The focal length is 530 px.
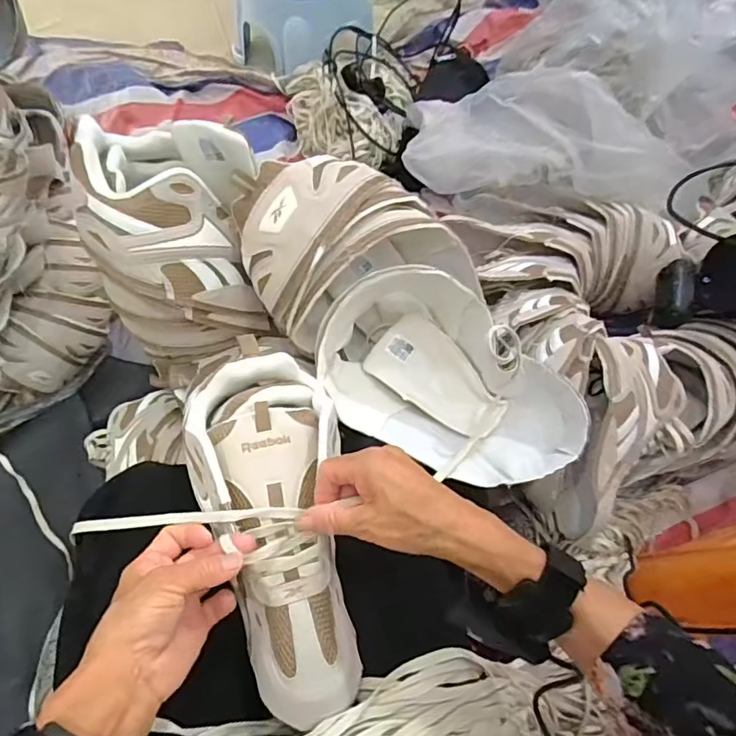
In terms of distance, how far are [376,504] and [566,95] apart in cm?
63.7

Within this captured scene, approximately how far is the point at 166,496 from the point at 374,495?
205 millimetres

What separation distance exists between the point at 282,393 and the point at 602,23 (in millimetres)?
818

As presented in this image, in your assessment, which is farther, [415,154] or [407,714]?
[415,154]

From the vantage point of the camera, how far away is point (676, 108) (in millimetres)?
867

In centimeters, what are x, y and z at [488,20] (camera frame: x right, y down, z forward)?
(24.5, -70.9, 113.5)

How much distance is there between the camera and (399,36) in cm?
112.2

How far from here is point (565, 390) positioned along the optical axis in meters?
0.479

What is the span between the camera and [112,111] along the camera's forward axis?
1023mm

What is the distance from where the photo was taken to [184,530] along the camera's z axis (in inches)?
14.21

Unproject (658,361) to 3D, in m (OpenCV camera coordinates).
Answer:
(0.344, -0.007, 0.640)

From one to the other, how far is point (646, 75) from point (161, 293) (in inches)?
31.55

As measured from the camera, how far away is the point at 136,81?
1.071 m

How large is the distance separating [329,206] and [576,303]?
411 millimetres

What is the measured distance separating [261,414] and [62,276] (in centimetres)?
49.3

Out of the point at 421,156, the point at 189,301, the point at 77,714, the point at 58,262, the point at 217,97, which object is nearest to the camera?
the point at 77,714

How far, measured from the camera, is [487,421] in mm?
514

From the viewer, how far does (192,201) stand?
0.478 meters

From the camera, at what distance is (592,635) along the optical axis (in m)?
0.291

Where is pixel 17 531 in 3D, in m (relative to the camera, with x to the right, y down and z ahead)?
(-0.446, 0.208, 0.646)

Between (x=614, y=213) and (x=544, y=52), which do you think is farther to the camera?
(x=544, y=52)

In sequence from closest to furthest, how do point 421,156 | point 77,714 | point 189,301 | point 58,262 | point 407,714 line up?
1. point 77,714
2. point 407,714
3. point 189,301
4. point 58,262
5. point 421,156

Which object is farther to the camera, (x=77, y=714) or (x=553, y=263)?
(x=553, y=263)
